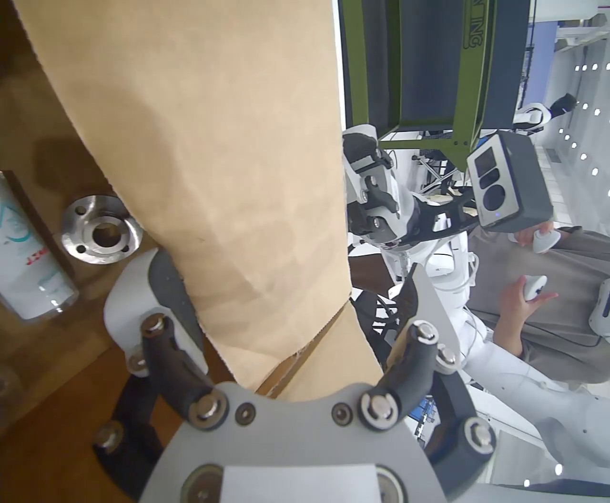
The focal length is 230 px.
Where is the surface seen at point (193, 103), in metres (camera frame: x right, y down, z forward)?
(-0.039, -0.056, 0.083)

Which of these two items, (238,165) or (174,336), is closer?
(174,336)

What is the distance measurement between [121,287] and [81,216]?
0.13m

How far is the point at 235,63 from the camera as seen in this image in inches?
3.36

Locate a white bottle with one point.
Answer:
(29, 266)

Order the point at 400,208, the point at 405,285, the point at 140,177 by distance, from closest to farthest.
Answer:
the point at 140,177, the point at 405,285, the point at 400,208

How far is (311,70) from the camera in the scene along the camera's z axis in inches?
4.28

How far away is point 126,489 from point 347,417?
61 millimetres

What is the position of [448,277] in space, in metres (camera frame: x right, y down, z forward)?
(0.207, 0.033, 0.305)

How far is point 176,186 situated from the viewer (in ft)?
0.29

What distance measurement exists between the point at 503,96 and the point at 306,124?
117.4cm

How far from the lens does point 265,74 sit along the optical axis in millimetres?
94

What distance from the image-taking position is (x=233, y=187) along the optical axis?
10.3 centimetres

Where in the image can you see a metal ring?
(100, 234)

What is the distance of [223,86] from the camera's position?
0.09m

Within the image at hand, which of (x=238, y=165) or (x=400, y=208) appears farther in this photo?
(x=400, y=208)

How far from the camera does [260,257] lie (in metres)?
0.12

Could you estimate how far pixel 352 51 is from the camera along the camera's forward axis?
2.131 feet
